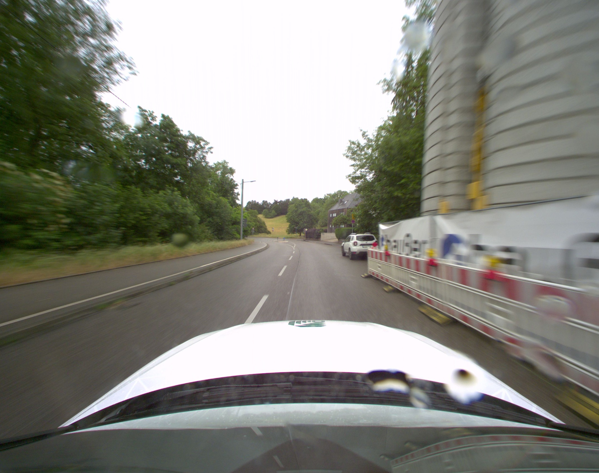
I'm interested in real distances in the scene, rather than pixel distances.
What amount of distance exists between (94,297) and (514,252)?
7951 mm

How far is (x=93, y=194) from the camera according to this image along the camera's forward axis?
389 inches

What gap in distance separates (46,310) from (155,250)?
7.93 m

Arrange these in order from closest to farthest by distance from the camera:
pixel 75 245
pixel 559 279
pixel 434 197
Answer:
pixel 559 279 < pixel 434 197 < pixel 75 245

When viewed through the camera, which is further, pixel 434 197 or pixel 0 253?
pixel 0 253

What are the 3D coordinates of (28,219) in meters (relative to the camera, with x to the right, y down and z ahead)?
(-9.30, -0.52, 7.57)

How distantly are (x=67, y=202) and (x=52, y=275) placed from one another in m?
3.26

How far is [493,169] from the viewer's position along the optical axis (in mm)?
3646

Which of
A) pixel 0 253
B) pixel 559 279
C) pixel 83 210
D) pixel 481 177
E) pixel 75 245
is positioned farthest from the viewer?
pixel 83 210

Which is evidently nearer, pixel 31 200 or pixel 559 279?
pixel 559 279

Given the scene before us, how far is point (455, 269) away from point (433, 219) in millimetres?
1077

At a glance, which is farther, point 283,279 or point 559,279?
point 283,279

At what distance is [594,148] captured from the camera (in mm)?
2932

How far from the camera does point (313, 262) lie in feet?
41.4

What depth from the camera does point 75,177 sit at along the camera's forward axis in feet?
33.8

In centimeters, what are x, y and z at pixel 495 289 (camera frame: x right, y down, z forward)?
(254, 71, 296)

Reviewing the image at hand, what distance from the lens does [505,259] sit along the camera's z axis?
294 centimetres

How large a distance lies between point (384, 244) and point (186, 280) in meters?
6.80

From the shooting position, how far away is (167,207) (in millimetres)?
17218

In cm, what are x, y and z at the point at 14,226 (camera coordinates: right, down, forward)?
(-876, -25, 680)

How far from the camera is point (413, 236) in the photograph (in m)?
5.26

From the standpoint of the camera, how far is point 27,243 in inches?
283

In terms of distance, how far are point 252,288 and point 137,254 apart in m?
7.38
